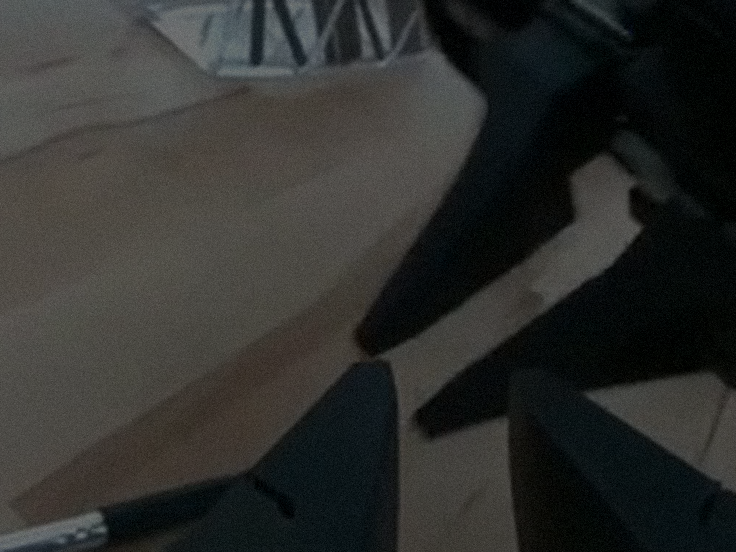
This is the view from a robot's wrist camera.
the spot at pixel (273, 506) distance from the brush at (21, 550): 14.2 centimeters
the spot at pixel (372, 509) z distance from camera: 7.2 centimeters
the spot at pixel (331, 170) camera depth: 37.7 centimeters
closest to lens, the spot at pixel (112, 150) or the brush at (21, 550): the brush at (21, 550)
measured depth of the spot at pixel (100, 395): 23.4 centimeters
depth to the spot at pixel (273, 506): 7.2 centimeters
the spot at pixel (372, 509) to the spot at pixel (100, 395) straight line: 17.5 centimeters
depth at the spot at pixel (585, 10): 22.4 centimeters
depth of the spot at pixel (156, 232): 29.6 centimeters
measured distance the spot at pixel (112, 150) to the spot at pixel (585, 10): 17.0 centimeters
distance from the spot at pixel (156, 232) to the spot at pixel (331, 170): 10.0 centimeters
